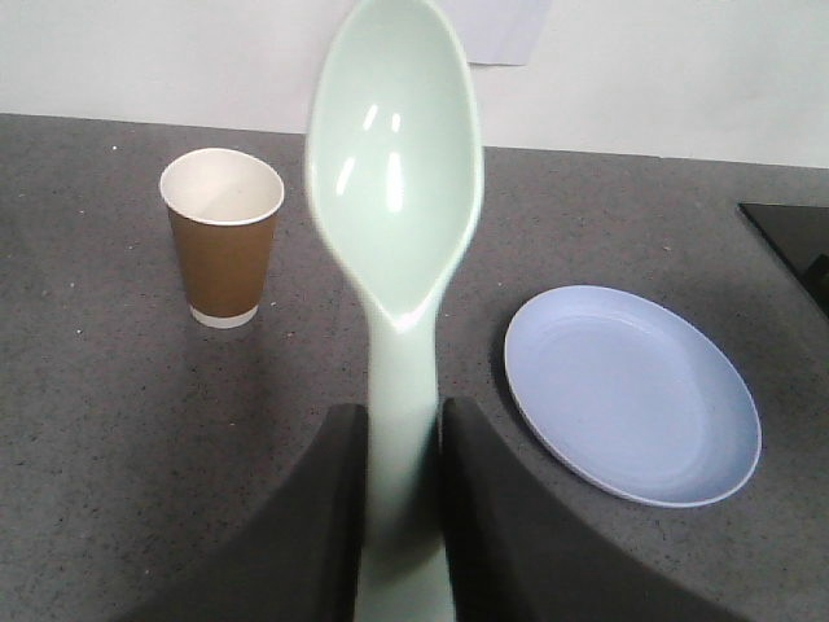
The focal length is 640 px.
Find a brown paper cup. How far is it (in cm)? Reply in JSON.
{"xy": [222, 236], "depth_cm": 45.3}
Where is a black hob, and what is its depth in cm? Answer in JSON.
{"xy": [794, 246], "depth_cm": 78.5}
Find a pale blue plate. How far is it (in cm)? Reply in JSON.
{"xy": [631, 393], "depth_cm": 56.9}
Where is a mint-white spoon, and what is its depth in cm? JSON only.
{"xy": [397, 170], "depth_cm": 13.4}
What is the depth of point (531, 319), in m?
0.587
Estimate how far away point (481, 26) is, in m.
0.692
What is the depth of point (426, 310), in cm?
11.9
